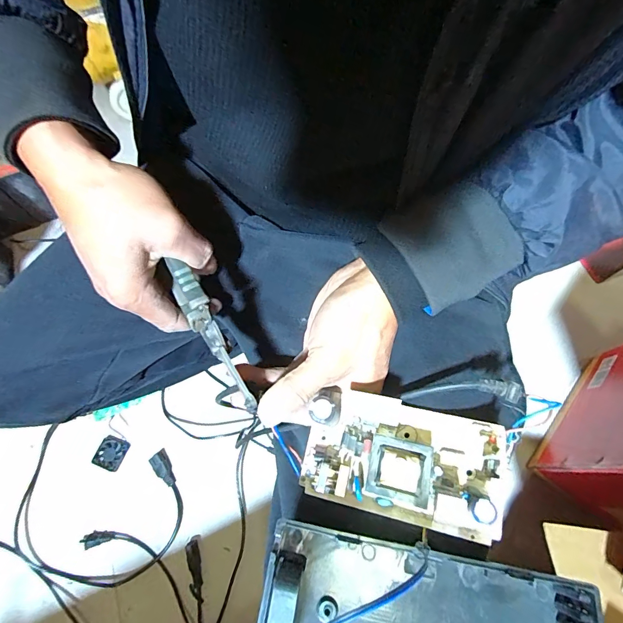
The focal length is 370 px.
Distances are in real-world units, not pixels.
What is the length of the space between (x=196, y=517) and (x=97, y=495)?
183 millimetres

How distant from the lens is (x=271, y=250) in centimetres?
32.9

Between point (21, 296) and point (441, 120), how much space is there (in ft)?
1.337

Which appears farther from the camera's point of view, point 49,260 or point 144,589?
point 144,589

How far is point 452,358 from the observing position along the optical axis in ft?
0.917

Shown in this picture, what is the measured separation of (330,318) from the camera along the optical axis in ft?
0.820

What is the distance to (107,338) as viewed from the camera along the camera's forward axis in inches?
15.16

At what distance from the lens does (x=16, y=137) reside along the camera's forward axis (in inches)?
8.81

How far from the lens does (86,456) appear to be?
2.219 ft

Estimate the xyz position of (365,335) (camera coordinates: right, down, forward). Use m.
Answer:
(0.036, 0.016, 0.247)

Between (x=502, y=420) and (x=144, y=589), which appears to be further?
(x=144, y=589)

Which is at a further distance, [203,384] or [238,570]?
[203,384]

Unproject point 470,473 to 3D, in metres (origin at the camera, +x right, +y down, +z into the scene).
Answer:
(0.101, 0.103, 0.236)

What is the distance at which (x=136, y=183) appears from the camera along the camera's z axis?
24.0 centimetres

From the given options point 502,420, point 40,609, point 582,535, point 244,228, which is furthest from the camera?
point 40,609

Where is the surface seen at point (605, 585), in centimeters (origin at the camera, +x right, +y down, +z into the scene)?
(31.6, 29.5, 39.9)

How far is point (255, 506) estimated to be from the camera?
657 mm

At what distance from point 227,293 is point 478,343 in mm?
226

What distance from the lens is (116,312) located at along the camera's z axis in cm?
38.6

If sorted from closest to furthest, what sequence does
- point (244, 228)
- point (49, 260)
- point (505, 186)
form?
point (505, 186), point (244, 228), point (49, 260)

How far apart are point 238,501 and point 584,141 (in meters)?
0.682

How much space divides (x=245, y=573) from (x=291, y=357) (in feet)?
1.577

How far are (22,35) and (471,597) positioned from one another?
427 mm
